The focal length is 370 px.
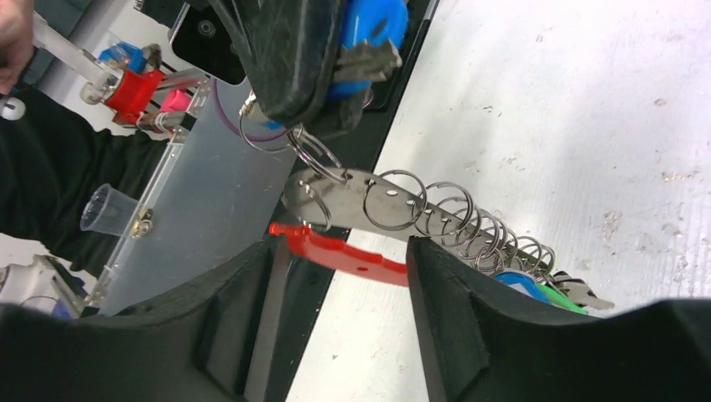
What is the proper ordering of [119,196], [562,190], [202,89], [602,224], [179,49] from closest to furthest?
[179,49]
[602,224]
[562,190]
[119,196]
[202,89]

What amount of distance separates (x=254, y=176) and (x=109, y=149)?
635 mm

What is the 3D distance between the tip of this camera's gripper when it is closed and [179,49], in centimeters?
13.5

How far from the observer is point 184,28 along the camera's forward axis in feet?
0.598

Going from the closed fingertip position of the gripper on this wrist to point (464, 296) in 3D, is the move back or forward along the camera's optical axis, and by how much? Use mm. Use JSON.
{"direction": "back", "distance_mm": 65}

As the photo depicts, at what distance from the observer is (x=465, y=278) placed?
0.315 feet

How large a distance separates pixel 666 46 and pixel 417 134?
21.2 centimetres

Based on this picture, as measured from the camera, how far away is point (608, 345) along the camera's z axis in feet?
0.132

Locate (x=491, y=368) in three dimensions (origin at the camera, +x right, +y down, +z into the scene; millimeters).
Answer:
(25, 30, 64)

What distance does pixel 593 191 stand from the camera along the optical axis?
269 mm

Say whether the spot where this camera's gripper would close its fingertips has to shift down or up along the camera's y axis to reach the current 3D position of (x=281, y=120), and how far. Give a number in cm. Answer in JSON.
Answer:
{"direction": "up", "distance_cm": 3.4}

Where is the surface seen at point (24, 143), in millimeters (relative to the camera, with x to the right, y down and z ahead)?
(-717, -124, 785)

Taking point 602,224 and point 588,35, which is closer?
point 602,224

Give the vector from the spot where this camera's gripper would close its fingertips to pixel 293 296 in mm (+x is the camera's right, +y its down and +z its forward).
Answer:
(-62, 88, 251)

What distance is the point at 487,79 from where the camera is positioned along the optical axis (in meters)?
0.366

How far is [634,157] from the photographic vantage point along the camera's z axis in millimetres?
262

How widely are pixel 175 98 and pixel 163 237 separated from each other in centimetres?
36.7

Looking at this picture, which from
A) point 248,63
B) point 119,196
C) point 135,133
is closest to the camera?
point 248,63

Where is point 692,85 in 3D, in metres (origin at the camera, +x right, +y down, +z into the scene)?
(0.244, -0.083, 0.259)

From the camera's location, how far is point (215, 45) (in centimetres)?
19.3

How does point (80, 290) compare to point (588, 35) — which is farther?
point (80, 290)

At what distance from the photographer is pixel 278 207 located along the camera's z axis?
18.79 inches

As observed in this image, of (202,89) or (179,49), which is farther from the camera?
(202,89)

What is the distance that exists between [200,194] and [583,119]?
21.92 inches

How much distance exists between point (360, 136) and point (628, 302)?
11.94 inches

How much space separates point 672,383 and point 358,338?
1.058 feet

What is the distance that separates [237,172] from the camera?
1.886 feet
